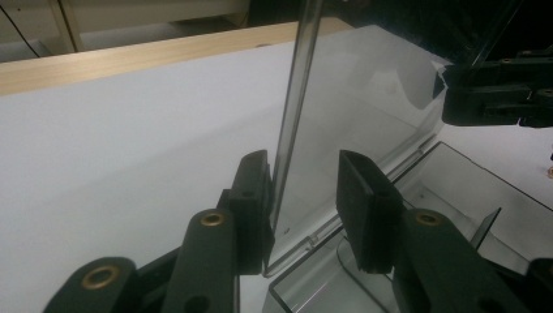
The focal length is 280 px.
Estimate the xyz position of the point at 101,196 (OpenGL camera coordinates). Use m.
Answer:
(-0.117, -0.026, -0.187)

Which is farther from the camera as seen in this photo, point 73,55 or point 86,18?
point 86,18

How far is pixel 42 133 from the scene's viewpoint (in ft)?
0.706

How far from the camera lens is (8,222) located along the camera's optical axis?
0.542 feet

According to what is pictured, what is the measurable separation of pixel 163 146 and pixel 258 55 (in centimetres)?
20.1

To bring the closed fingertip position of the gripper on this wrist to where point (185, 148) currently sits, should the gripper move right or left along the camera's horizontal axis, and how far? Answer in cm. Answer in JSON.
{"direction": "left", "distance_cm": 8.4}

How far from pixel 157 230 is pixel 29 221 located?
0.074m

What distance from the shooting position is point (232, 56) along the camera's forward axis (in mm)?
356

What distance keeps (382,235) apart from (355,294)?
0.117 meters

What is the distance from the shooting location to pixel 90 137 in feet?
0.726

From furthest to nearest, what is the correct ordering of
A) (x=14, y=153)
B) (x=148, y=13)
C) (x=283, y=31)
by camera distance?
(x=148, y=13), (x=283, y=31), (x=14, y=153)

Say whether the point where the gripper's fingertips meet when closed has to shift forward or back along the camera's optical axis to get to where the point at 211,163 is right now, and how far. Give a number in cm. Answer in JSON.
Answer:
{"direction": "forward", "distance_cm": 11.2}

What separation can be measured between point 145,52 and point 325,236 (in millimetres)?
356

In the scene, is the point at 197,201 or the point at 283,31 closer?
the point at 197,201

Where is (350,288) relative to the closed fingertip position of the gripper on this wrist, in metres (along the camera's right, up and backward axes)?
(0.035, -0.072, -0.057)

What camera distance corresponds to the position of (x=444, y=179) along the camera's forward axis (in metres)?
0.229

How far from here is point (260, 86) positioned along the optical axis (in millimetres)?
317

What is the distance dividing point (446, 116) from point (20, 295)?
0.844ft

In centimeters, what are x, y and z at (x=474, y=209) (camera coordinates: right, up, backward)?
(15.5, -4.1, -22.1)

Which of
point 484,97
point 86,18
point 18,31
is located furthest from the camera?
point 86,18

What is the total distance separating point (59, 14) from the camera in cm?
112.3

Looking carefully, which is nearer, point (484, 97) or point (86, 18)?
point (484, 97)

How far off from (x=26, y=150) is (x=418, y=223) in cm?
25.4

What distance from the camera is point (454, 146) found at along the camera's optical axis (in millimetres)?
303

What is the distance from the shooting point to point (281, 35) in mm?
492

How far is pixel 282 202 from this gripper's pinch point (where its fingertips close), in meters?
0.022

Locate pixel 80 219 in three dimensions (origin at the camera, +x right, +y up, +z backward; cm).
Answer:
(-12.2, -3.9, -17.4)
